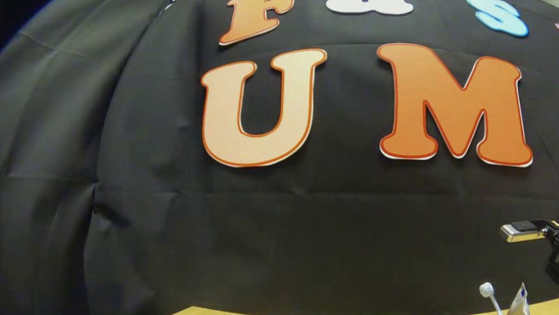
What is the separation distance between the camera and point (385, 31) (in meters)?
0.570

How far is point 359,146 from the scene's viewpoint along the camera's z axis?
0.527 metres

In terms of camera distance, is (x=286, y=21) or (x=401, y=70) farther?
(x=286, y=21)

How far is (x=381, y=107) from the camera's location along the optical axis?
0.530 meters

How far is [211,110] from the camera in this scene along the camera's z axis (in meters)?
0.648

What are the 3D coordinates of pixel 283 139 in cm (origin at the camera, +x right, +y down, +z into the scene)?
(0.8, -4.6, 56.8)

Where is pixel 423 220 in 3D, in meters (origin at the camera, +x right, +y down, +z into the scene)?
(0.301, 0.140, 0.473)

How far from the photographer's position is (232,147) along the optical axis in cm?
60.4

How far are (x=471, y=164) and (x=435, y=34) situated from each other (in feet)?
1.309

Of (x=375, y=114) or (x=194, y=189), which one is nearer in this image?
(x=375, y=114)

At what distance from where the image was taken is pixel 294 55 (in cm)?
61.3

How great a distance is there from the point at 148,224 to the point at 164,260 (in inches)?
4.56

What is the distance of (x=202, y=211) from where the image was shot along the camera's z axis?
0.626 meters

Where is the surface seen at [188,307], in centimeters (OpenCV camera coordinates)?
(-28.2, 44.6, 59.4)

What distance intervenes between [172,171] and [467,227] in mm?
738

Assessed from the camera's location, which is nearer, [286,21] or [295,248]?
[295,248]

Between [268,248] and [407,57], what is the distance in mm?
606

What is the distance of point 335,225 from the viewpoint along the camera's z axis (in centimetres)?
52.5

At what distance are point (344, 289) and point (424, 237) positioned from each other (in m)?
0.225

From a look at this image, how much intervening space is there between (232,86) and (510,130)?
2.248ft

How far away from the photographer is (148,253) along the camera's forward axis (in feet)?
1.942
